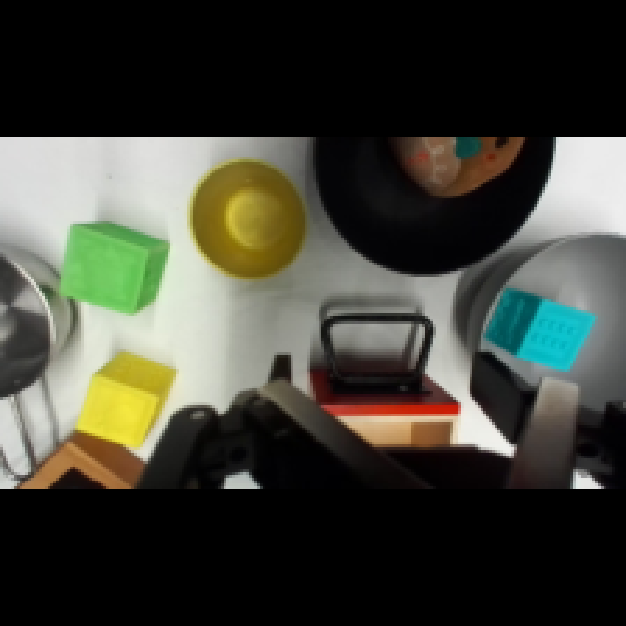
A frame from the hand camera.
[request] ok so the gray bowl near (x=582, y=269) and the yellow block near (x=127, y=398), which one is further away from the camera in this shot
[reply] gray bowl
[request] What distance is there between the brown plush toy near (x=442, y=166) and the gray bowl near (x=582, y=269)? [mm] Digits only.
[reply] 198
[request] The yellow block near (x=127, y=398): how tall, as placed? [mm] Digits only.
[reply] 52
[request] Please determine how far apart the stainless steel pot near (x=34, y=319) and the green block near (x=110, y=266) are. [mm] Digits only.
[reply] 126
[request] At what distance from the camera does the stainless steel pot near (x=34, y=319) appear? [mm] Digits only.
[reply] 318
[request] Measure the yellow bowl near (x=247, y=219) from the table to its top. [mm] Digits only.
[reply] 69
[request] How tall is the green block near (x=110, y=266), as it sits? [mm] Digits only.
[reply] 52
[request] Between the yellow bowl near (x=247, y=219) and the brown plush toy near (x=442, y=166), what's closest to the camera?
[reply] brown plush toy
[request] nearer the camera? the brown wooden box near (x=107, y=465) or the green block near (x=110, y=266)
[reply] green block
